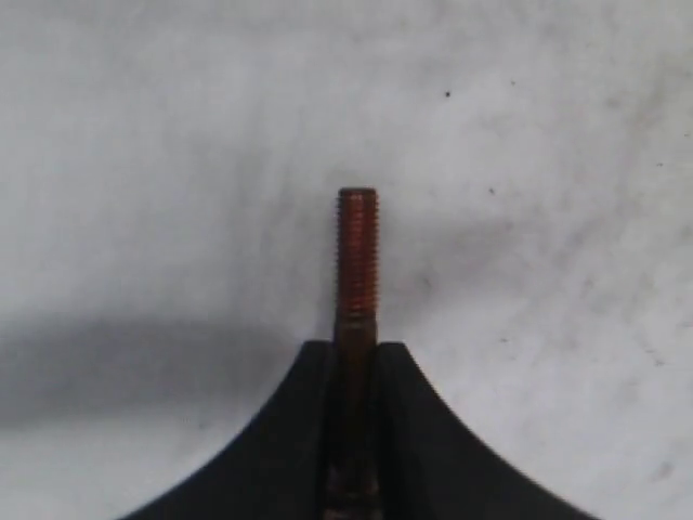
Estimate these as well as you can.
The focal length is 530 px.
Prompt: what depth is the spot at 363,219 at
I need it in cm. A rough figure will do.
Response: I'd say 11 centimeters.

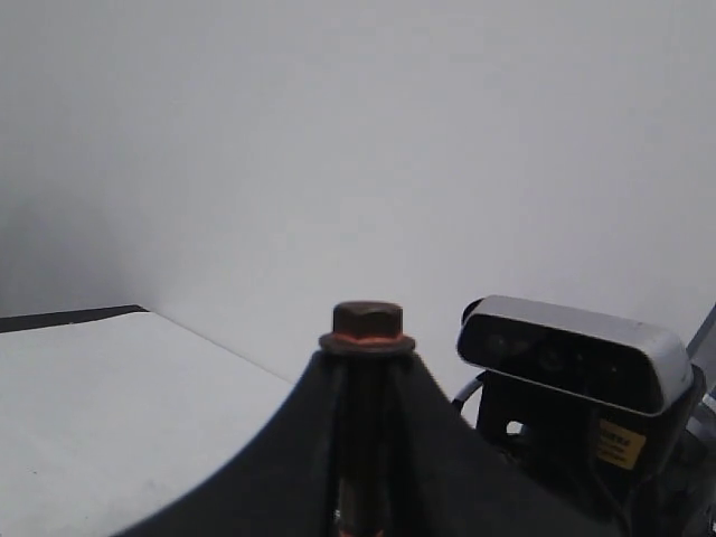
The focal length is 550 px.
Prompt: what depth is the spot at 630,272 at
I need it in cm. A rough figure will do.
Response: I'd say 59 centimeters.

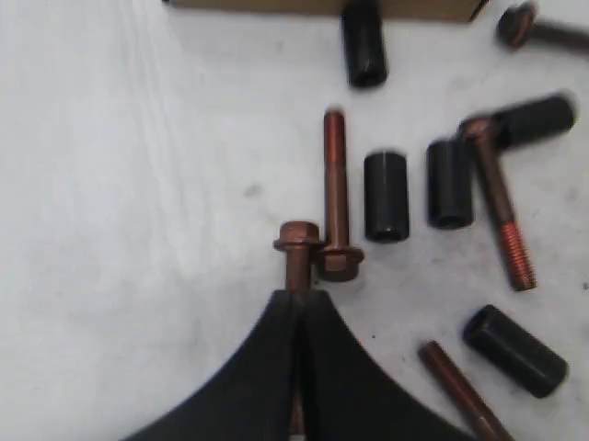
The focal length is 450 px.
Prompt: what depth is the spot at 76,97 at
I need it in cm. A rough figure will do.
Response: I'd say 18 centimeters.

